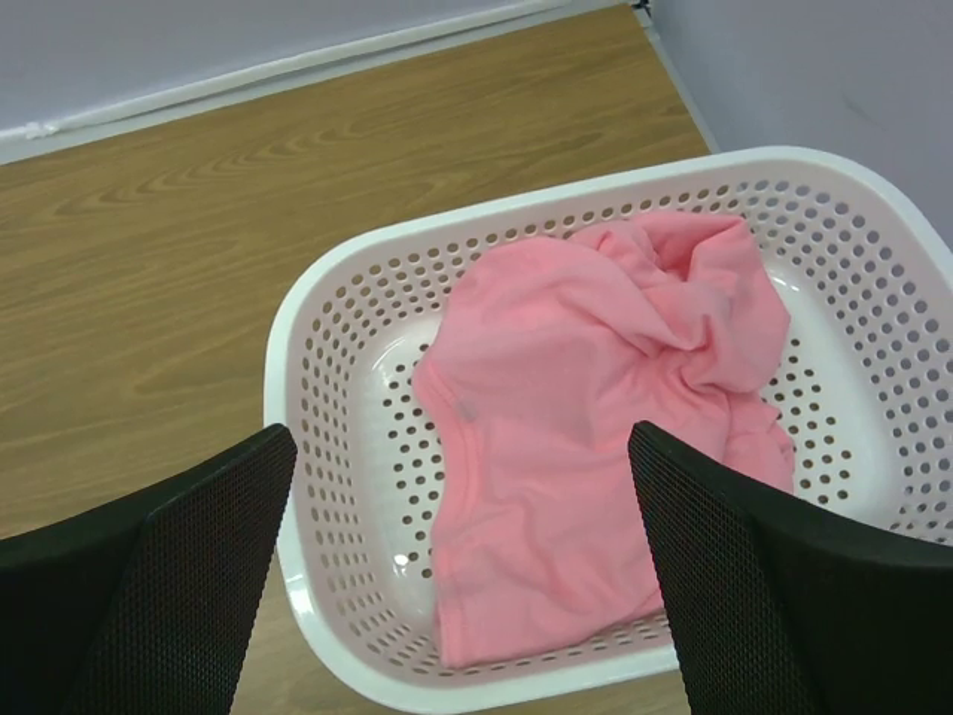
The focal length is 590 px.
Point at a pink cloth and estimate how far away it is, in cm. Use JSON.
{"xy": [649, 316], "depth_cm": 32.2}
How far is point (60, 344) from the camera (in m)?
0.41
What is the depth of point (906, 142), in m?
0.32
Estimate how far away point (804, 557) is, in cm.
7.0
